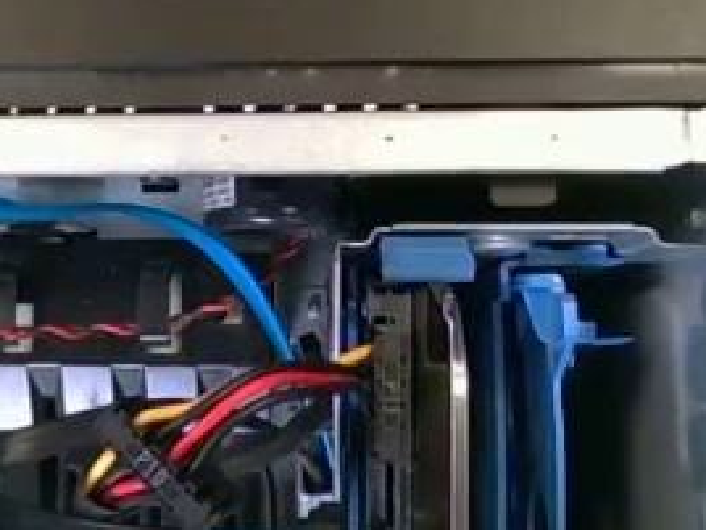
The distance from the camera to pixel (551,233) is 20.1 cm.
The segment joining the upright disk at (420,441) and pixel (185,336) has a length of 7.2 cm.
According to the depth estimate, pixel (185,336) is 24.3 cm from the camera.
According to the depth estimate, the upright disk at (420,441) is 19.7 cm from the camera.
